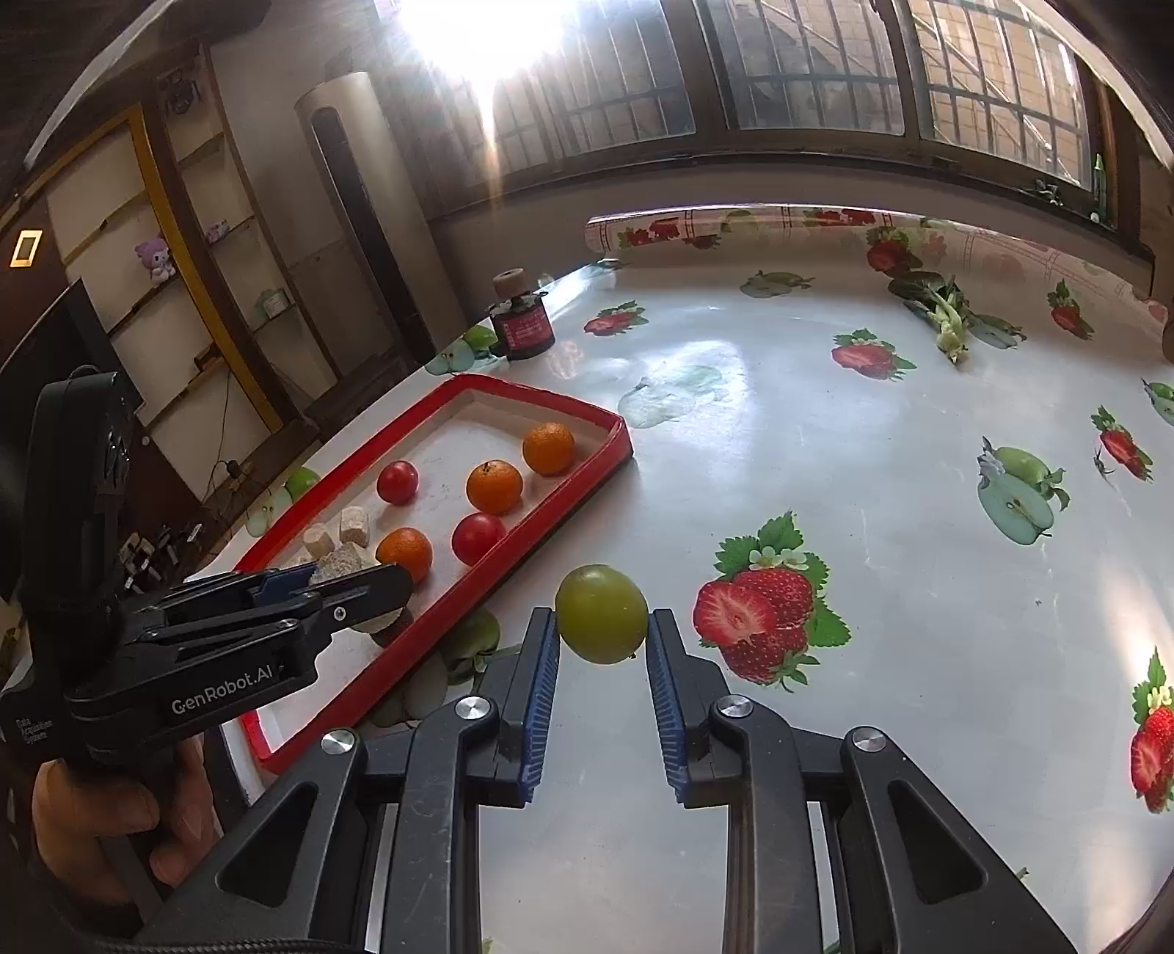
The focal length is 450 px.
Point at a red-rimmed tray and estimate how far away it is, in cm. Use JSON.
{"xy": [475, 419], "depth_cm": 38.3}
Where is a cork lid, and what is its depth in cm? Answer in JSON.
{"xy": [511, 282], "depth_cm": 40.1}
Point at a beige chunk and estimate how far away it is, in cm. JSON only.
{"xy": [352, 521], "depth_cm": 28.9}
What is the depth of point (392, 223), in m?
1.495
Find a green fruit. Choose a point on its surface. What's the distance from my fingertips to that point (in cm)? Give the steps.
Where the fingertips would meet: pixel (602, 630), depth ≈ 12.9 cm
Green fruit: pixel (601, 610), depth ≈ 11.3 cm
Forward = object depth - fingertip depth = 11.3 - 12.9 = -1.6 cm
Right of the fingertips ≈ 0.0 cm
Down from the fingertips ≈ -1.0 cm
Total distance = sqrt(forward^2 + right^2 + down^2) = sqrt((-1.6)^2 + 0.0^2 + (-1.0)^2) = 1.9 cm
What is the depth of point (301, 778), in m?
0.052
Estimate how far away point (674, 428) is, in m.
0.308
